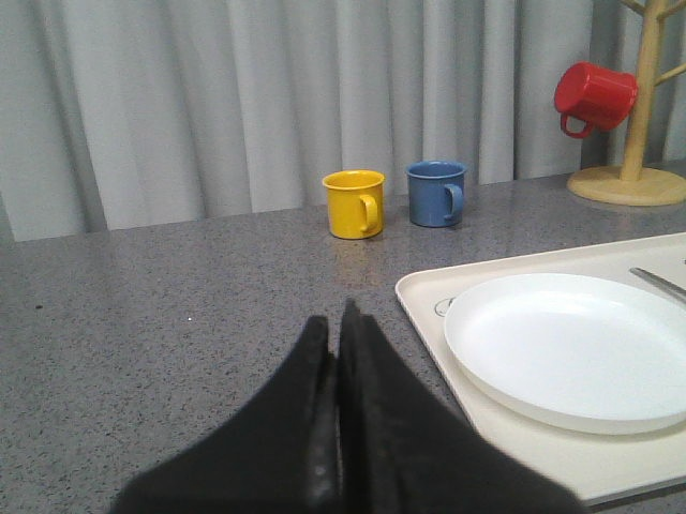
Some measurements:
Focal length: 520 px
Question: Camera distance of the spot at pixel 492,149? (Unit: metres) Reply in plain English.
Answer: Maybe 0.805 meters.

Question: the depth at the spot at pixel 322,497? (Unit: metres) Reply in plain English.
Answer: Estimated at 0.073 meters.

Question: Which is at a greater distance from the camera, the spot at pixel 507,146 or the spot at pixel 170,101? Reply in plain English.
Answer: That's the spot at pixel 507,146.

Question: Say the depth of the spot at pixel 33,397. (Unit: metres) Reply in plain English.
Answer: Looks like 0.401 meters.

